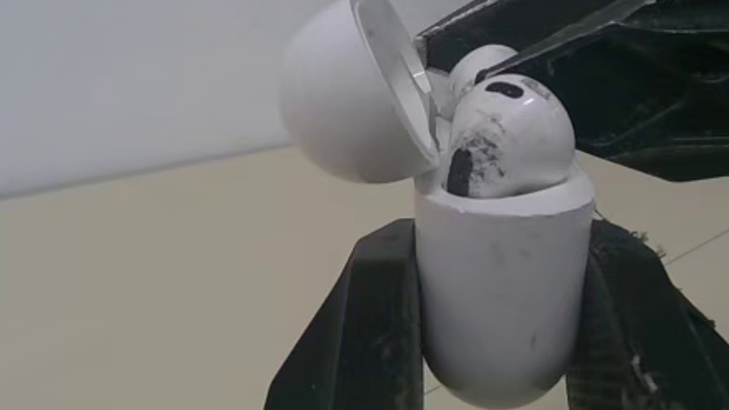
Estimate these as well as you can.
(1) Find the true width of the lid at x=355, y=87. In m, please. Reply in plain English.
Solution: In reality, the lid at x=355, y=87 is 0.017 m wide.
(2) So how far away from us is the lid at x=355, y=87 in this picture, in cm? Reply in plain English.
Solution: Looking through the camera, the lid at x=355, y=87 is about 6.6 cm away.
